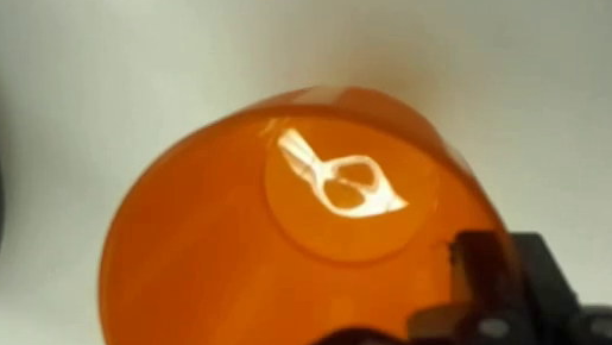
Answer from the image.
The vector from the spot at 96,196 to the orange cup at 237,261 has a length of 0.07 metres.
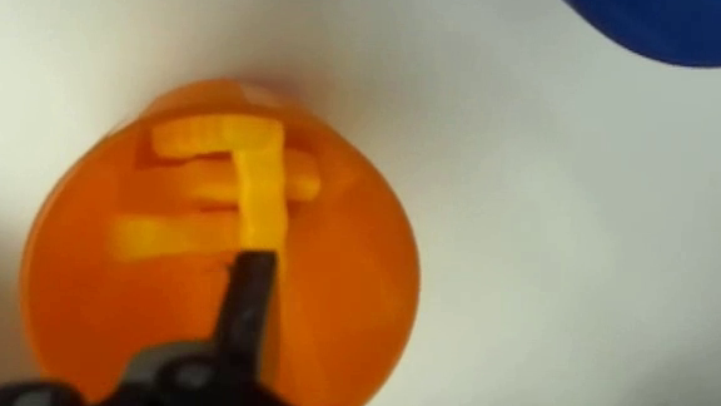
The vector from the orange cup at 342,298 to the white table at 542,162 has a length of 0.09 metres.
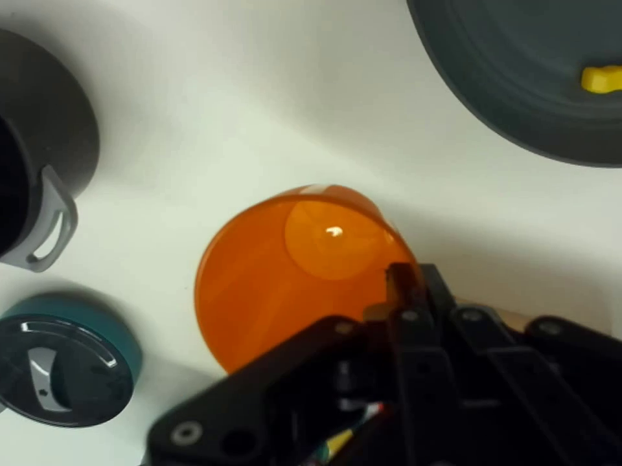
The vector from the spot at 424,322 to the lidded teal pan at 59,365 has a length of 0.31 metres.
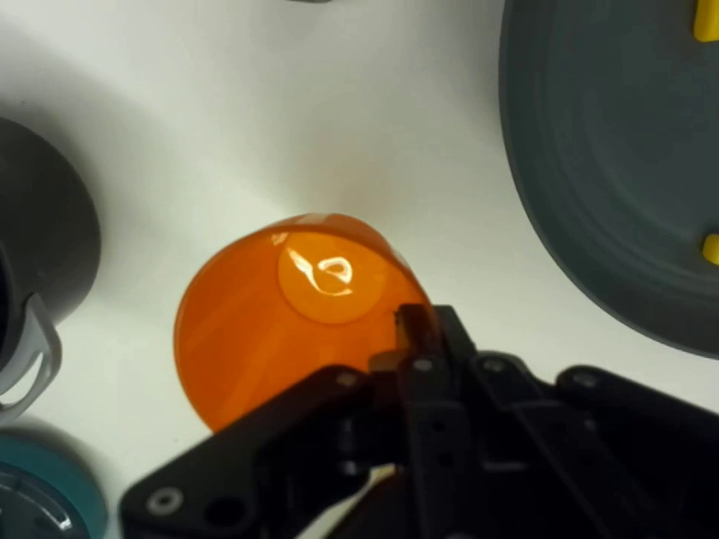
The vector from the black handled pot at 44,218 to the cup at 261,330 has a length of 0.10 metres.
